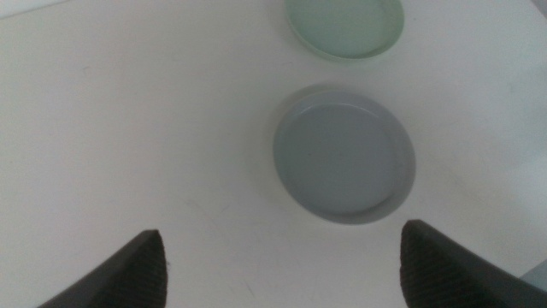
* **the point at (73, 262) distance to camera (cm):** 42.8
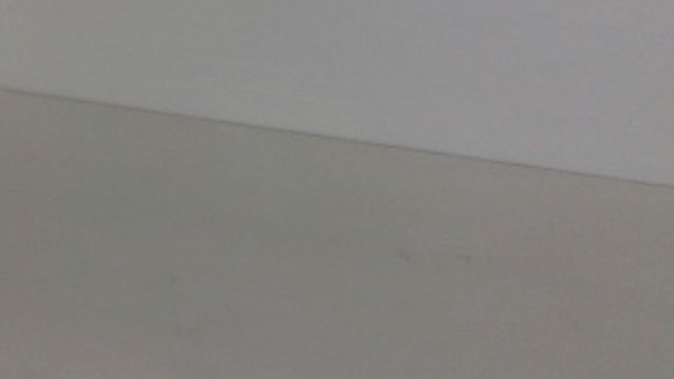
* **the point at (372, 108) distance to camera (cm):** 61.5
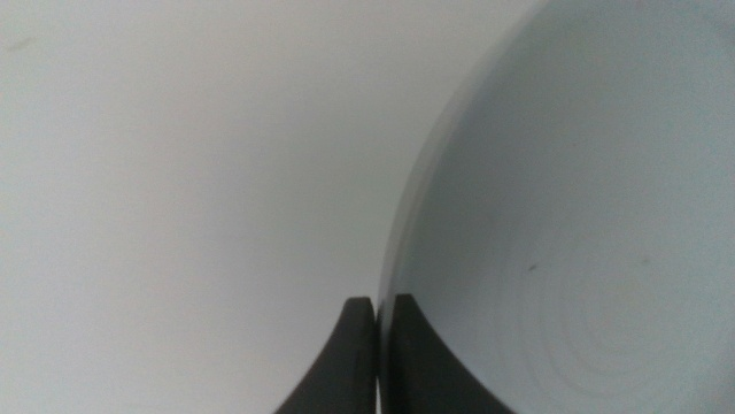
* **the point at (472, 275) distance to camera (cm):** 17.8
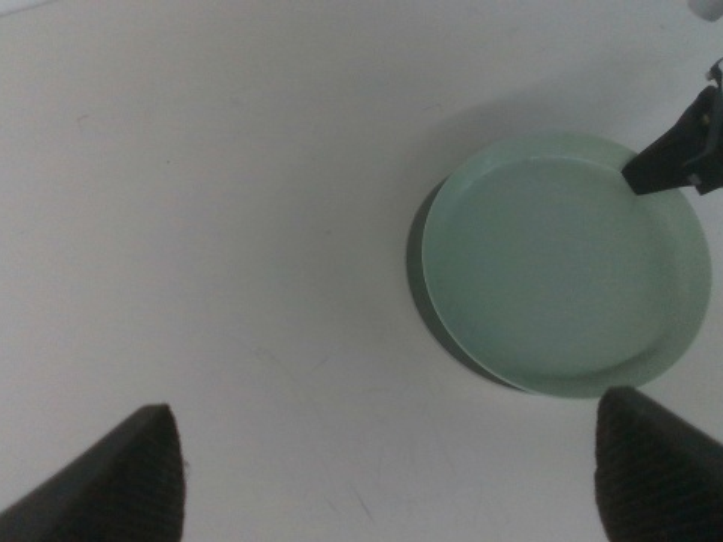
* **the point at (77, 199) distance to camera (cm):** 50.7
